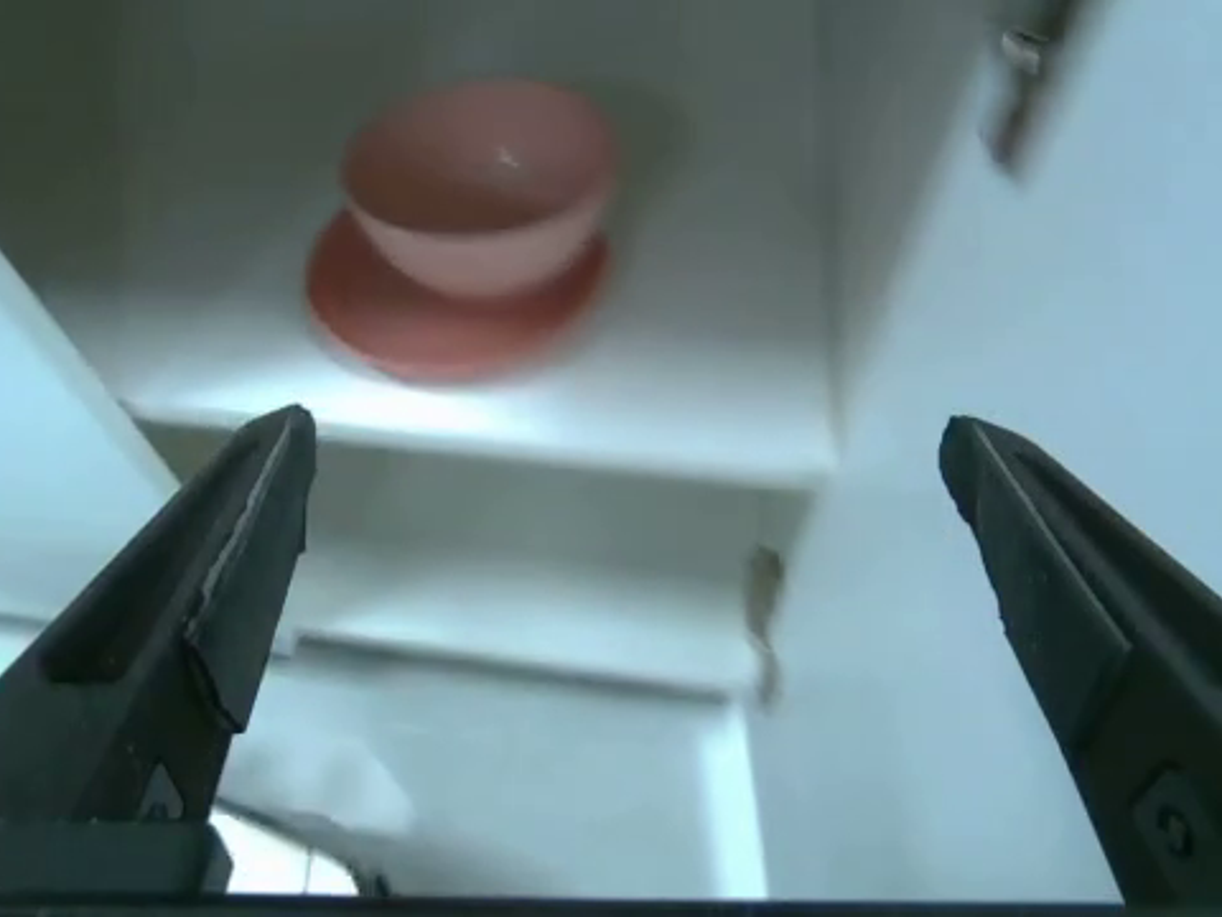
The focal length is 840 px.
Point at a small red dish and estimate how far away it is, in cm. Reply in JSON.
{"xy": [418, 332], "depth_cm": 46.8}
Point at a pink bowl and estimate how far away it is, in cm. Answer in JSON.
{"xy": [482, 164], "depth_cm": 50.5}
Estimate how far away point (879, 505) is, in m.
0.346
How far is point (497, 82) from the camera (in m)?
0.492
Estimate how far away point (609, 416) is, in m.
0.449
